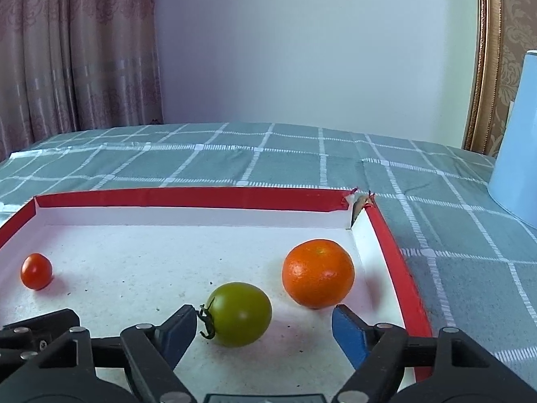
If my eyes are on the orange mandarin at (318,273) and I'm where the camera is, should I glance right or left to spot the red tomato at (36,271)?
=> Left.
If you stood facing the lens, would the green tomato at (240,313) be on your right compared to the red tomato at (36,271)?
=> No.
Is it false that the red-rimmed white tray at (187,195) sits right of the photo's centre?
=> Yes.
